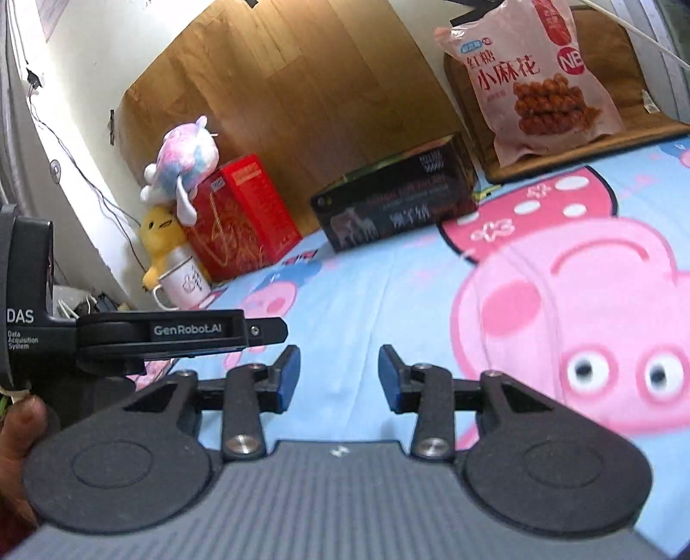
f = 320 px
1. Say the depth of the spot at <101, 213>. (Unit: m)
0.759 metres
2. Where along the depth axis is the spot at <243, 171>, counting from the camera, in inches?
20.9 inches
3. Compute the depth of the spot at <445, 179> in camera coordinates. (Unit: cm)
32.3 centimetres
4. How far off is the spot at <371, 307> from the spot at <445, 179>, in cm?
16.6 centimetres
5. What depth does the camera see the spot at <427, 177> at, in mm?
331 millimetres
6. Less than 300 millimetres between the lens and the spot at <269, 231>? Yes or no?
no
